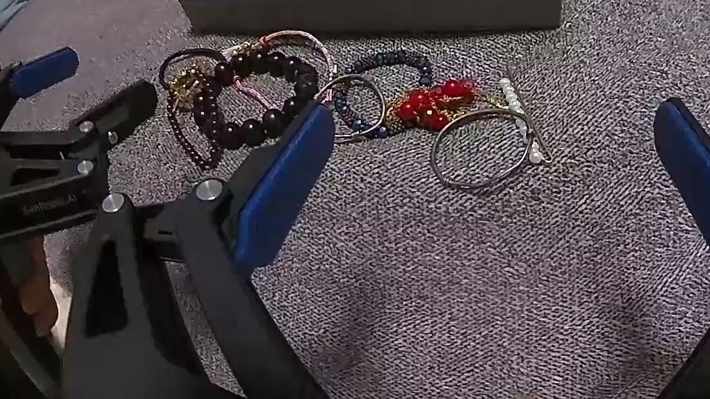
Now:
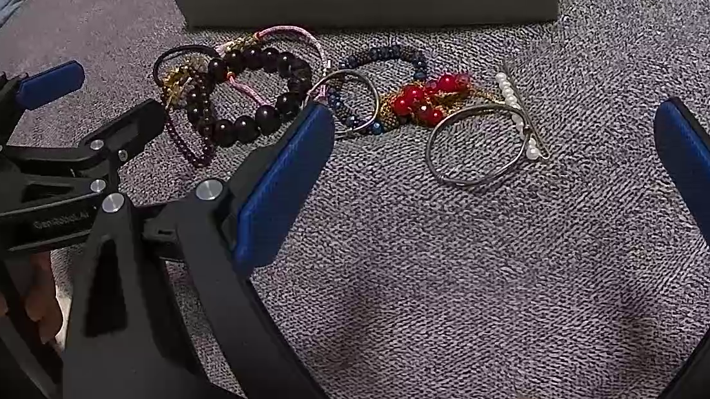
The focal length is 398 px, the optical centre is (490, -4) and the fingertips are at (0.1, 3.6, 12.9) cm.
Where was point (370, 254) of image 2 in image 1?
[375, 255]
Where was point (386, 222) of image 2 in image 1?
[392, 224]
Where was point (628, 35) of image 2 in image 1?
[629, 42]
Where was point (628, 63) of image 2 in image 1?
[629, 69]
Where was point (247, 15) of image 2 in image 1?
[252, 19]
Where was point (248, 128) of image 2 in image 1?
[254, 131]
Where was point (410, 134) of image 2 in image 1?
[415, 138]
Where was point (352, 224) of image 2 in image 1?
[359, 226]
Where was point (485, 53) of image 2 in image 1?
[489, 58]
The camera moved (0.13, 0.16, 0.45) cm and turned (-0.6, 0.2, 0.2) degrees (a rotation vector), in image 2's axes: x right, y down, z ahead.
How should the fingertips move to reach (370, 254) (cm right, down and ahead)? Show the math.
Same point in image 1: (375, 255)
Lens distortion: too large to triangulate
Depth by eye ~ 14.1 cm
Right of the camera ~ -5.2 cm
Down from the camera ~ 11.3 cm
Offset = (right, down, depth) - fingertips = (-5.2, 11.3, 14.1) - (0.1, 3.6, 12.9) = (-5.3, 7.7, 1.2) cm
Between the fingers? no
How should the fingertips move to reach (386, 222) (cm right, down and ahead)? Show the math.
Same point in image 1: (392, 224)
Lens distortion: too large to triangulate
Depth by eye ~ 15.2 cm
Right of the camera ~ -4.6 cm
Down from the camera ~ 10.1 cm
Offset = (right, down, depth) - fingertips = (-4.6, 10.1, 15.2) - (0.1, 3.6, 12.9) = (-4.7, 6.5, 2.3) cm
Between the fingers? no
